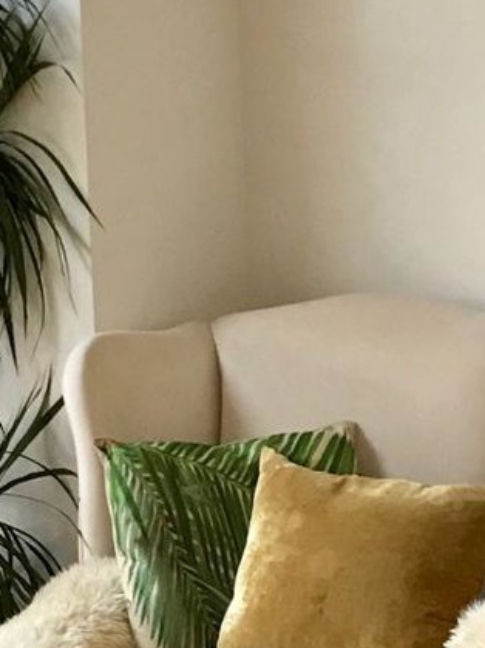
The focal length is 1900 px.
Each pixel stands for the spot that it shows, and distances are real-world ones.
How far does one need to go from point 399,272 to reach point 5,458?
29.6 inches

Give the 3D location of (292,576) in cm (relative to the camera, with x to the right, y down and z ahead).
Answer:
(7, 35, 263)

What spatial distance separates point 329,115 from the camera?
11.0 ft

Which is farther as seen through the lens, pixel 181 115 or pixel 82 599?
pixel 181 115

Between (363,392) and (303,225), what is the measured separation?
498 millimetres

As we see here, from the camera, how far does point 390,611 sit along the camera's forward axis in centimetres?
257

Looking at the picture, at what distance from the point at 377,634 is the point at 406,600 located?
0.20ft

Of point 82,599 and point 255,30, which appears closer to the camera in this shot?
point 82,599

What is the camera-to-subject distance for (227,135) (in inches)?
134

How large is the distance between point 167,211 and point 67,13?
378 mm

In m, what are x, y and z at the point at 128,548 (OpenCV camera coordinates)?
(-0.17, 0.33, 2.78)

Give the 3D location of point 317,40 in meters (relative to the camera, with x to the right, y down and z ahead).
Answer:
(0.13, -0.49, 3.34)

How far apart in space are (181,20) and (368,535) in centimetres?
107

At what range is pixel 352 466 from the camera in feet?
9.54

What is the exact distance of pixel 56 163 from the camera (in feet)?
10.1

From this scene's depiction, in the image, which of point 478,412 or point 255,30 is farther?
point 255,30

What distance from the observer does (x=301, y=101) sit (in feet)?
11.1

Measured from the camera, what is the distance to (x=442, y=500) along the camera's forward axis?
2.66 metres

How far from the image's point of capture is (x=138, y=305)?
3.21 meters

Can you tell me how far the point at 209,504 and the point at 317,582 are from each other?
28 cm

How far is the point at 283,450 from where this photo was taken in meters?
2.90
